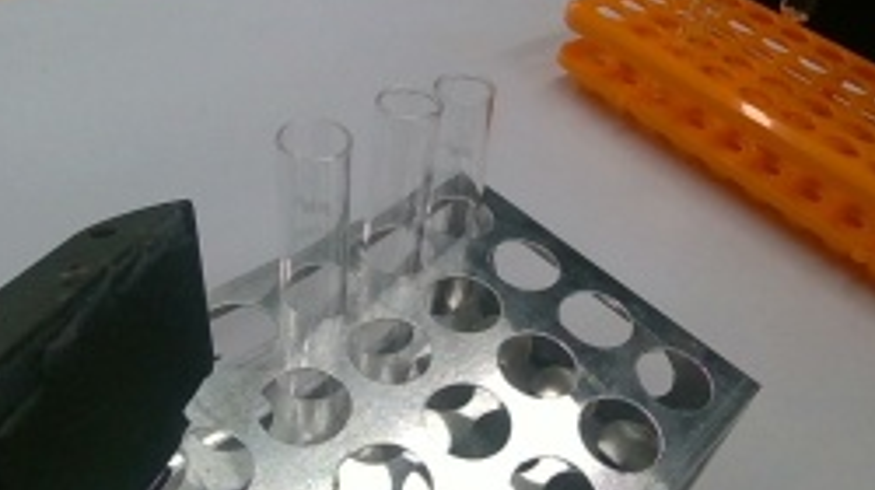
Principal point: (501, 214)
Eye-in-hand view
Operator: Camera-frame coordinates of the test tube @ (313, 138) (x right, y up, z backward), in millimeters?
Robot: (-38, 16, -156)
